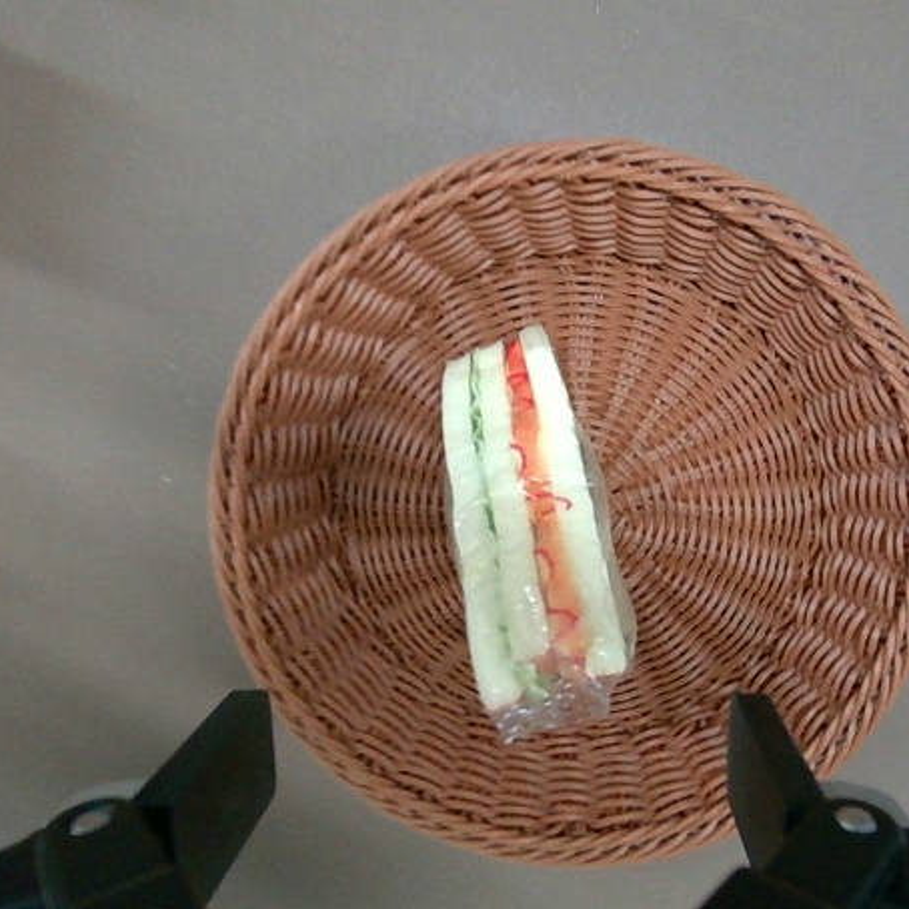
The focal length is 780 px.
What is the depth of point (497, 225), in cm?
30.6
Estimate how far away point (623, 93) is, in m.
0.335
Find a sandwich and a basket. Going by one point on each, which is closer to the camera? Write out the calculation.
Sandwich: at (529, 537), depth ≈ 25.9 cm
Basket: at (779, 467), depth ≈ 33.9 cm
Compare the depths: 25.9 < 33.9
Answer: sandwich
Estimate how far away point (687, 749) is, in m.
0.344
